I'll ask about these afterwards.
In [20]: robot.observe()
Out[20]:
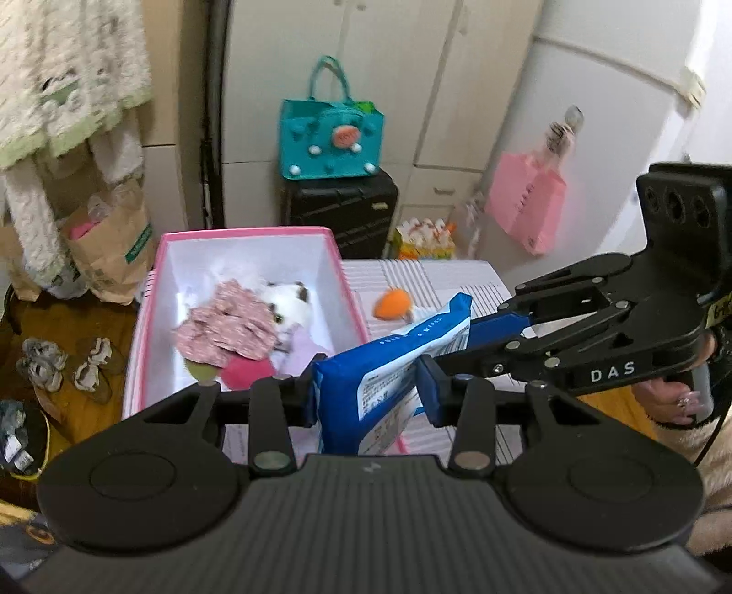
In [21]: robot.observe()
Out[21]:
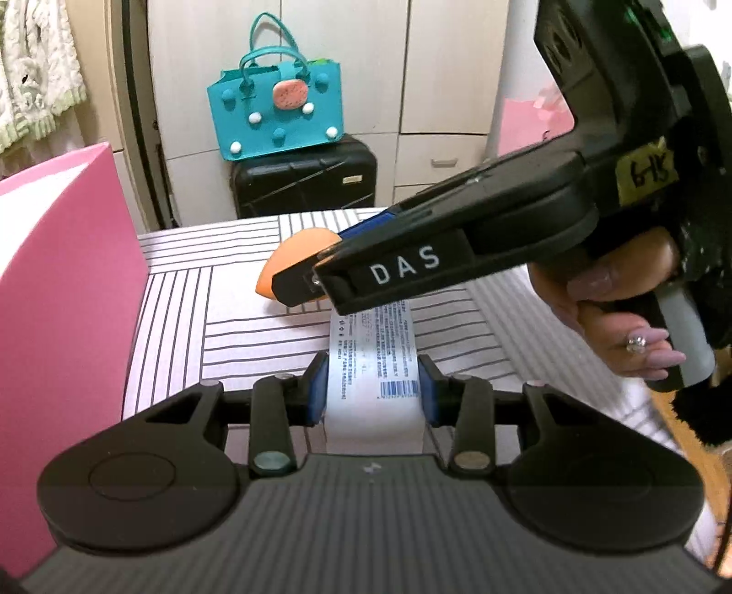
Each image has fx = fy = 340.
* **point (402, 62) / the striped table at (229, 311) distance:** 908 mm
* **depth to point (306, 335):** 203 mm
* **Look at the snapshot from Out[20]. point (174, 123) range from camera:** 927 mm
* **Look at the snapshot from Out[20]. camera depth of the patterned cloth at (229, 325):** 312 mm
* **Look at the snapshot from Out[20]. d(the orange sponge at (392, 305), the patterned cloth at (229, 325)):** 225 mm
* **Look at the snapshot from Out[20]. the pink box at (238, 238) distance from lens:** 383 mm
